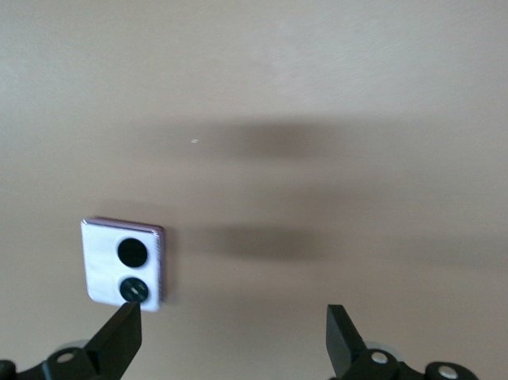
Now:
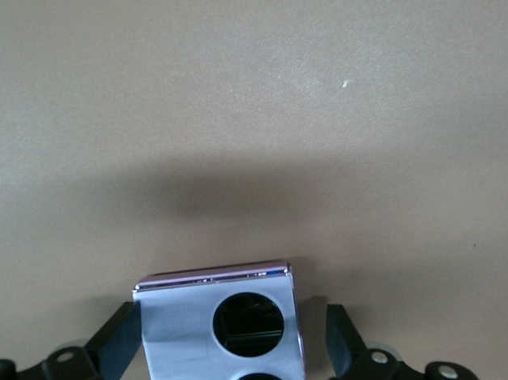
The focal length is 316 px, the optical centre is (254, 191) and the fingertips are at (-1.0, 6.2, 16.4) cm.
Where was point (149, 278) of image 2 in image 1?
[92, 218]
